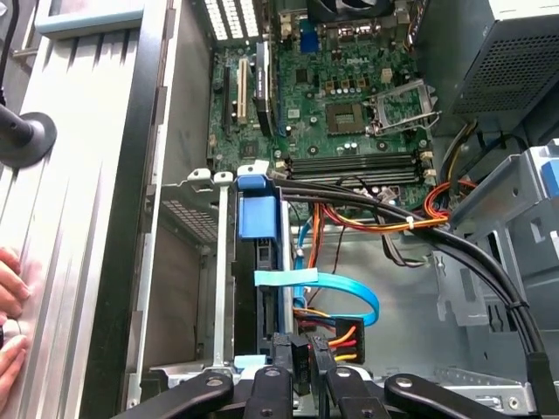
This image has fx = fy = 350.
The camera sees the spot at pixel column 318, row 139 at a depth of 15.2 inches.
The spot at pixel column 434, row 175 lies at roughly 13.5 inches from the camera.
Measured from the camera, the spot at pixel column 455, row 162 is 14.1 inches away.
